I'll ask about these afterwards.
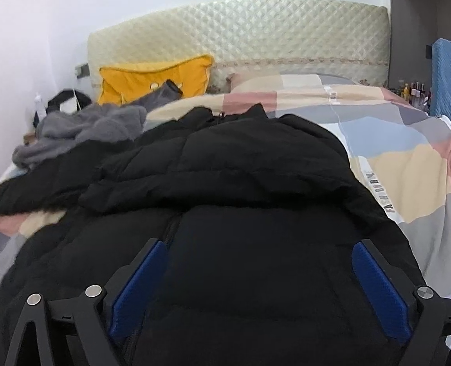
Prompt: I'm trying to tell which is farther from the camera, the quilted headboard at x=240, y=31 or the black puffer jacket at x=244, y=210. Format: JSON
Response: {"result": "quilted headboard"}

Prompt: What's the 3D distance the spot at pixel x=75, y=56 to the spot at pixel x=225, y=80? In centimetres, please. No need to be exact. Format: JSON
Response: {"result_cm": 111}

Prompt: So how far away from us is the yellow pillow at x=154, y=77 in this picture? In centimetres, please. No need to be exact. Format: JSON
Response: {"result_cm": 107}

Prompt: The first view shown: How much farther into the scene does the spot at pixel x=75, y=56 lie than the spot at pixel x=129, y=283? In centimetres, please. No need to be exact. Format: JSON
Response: {"result_cm": 118}

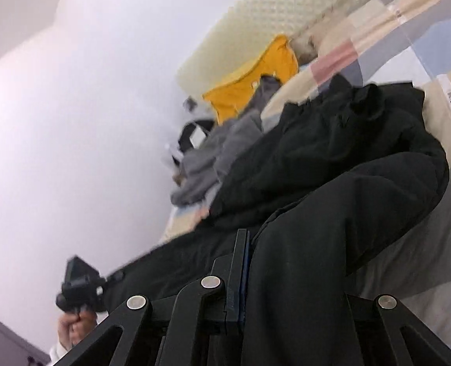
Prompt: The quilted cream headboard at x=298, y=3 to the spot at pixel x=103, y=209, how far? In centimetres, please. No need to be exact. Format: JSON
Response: {"result_cm": 169}

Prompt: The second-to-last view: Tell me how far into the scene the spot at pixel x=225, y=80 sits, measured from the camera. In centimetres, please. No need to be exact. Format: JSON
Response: {"result_cm": 116}

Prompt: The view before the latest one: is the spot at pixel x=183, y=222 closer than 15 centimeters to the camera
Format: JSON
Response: {"result": false}

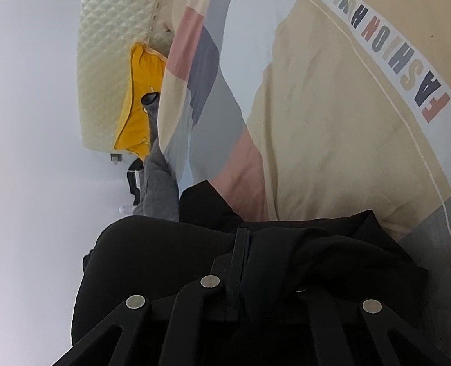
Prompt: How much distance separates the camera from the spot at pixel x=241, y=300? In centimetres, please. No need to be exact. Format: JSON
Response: {"result_cm": 8}

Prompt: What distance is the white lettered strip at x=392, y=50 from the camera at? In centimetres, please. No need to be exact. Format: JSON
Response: {"result_cm": 11}

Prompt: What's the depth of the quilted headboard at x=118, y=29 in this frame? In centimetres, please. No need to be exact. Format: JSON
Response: {"result_cm": 81}

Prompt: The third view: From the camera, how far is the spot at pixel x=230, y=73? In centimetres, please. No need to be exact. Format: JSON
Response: {"result_cm": 35}

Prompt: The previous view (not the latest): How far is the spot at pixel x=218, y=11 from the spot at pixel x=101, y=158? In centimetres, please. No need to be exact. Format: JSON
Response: {"result_cm": 126}

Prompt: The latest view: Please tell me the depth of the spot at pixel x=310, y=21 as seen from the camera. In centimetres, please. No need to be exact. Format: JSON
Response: {"result_cm": 18}

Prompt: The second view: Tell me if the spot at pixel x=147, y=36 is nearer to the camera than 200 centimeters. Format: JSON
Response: {"result": true}

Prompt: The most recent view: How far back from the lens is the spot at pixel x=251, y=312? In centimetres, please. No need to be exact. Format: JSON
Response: {"result_cm": 7}

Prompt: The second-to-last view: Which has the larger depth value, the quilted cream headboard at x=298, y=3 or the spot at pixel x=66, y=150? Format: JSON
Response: {"result": "spot at pixel x=66, y=150"}

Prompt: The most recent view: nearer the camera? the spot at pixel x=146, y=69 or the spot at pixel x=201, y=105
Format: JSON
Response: {"result": "spot at pixel x=201, y=105"}

